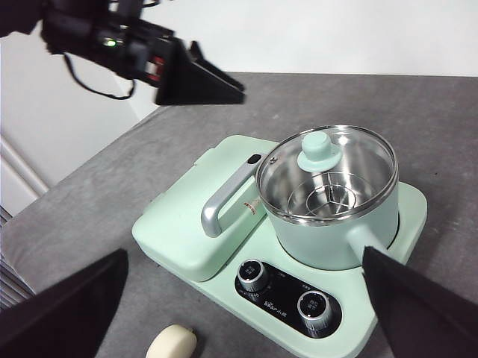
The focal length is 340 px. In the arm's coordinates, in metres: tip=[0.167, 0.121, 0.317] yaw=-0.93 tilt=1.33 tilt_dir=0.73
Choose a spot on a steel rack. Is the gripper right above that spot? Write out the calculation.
Steel rack: pixel (325, 197)
Going straight down, the gripper lands: below the picture
Offset right in the picture ~ 0.038 m
Offset up in the picture ~ 0.233 m
Picture right, in the arm's axes = (cos(yaw), sin(yaw)) = (cos(-0.93), sin(-0.93)) = (0.598, -0.802)
Picture up, in the arm's axes = (-sin(yaw), cos(yaw)) = (0.802, 0.598)
Move = offset right * picture right + offset up * picture up = 0.038 * (0.598, -0.802) + 0.233 * (0.802, 0.598) = (0.210, 0.109) m
Goal = tip + move = (0.167, 0.121) + (0.210, 0.109) = (0.377, 0.230) m
Distance to move = sqrt(0.210**2 + 0.109**2) = 0.237 m
Lined up (within 0.02 m)? 0.237 >= 0.02, so no
